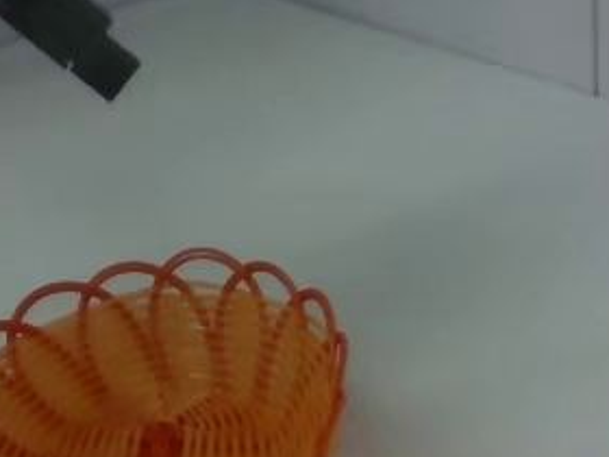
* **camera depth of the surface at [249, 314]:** 43.8 centimeters
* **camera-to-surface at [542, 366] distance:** 45.7 centimeters
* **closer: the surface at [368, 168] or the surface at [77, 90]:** The surface at [368, 168]
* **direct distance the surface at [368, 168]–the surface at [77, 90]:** 24.9 centimeters
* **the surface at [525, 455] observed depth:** 41.2 centimeters
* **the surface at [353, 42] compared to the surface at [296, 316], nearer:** The surface at [296, 316]
